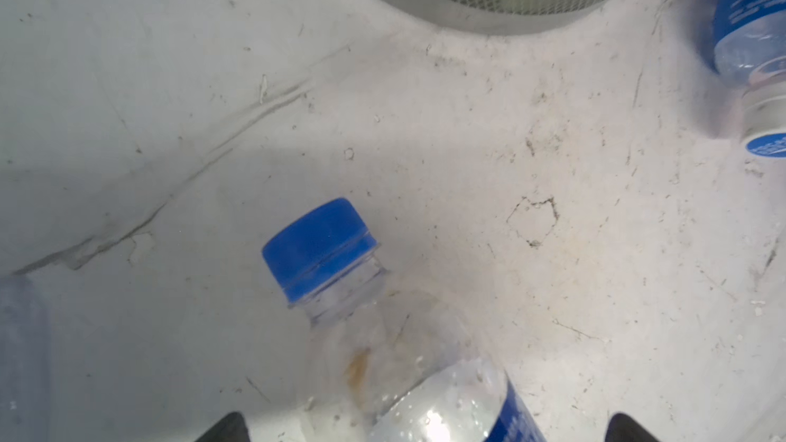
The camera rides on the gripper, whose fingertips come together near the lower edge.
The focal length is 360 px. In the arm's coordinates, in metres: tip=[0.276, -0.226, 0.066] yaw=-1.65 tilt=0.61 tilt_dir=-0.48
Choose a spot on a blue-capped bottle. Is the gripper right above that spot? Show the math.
Blue-capped bottle: at (426, 413)
Spot straight below the gripper: (432, 433)
Offset right in the picture ≈ -0.003 m
Offset up in the picture ≈ 0.008 m
Picture right, in the arm's axes = (cos(yaw), sin(yaw)) = (cos(-1.65), sin(-1.65)) = (-0.079, -0.997)
Picture up, in the arm's axes = (-sin(yaw), cos(yaw)) = (0.997, -0.079)
Move = offset right × picture right + offset up × picture up = -0.003 × (-0.079, -0.997) + 0.008 × (0.997, -0.079) = (0.008, 0.002) m
Target = tip + move = (0.276, -0.226) + (0.008, 0.002) = (0.284, -0.224) m
Length of the move = √(0.008² + 0.002²) = 0.008 m
Lined up (within 0.02 m)? 0.008 < 0.02, so yes
